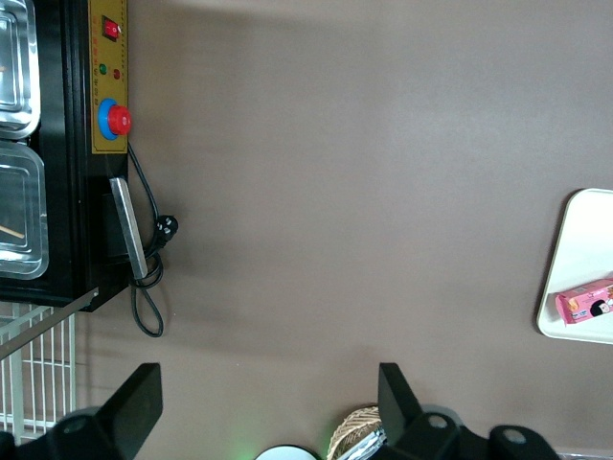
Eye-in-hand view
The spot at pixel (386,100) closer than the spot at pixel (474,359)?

Yes.

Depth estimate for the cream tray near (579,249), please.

~593 millimeters.

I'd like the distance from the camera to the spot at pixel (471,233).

~598 millimeters.

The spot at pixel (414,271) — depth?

~616 millimeters.

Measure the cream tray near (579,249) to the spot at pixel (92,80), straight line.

~753 millimeters.

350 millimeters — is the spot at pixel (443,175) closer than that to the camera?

No.

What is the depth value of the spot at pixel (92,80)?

~467 millimeters.

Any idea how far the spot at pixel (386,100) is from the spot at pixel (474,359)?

~465 millimeters.

